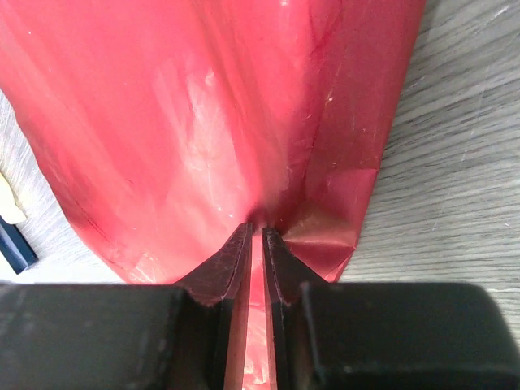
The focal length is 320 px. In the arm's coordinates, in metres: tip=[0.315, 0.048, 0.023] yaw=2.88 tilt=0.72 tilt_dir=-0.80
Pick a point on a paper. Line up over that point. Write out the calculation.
Paper: pixel (204, 122)
Spot straight below the gripper: (257, 231)
Offset right in the image ≈ -0.032 m
Offset up in the image ≈ 0.046 m
Image right, in the arm's axes = (cos(yaw), sin(yaw)) = (cos(2.88), sin(2.88)) = (-0.966, 0.259)
Image up, in the arm's axes = (-sin(yaw), cos(yaw)) = (-0.259, -0.966)
Move = offset right × image right + offset up × image up = -0.032 × (-0.966, 0.259) + 0.046 × (-0.259, -0.966) = (0.019, -0.053) m
New position = tip + move = (0.315, 0.048) + (0.019, -0.053) = (0.334, -0.005) m
Distance to move = √(0.019² + (-0.053)²) = 0.056 m
Lined up before moving (within 0.02 m)? 0.056 ≥ 0.02, so no
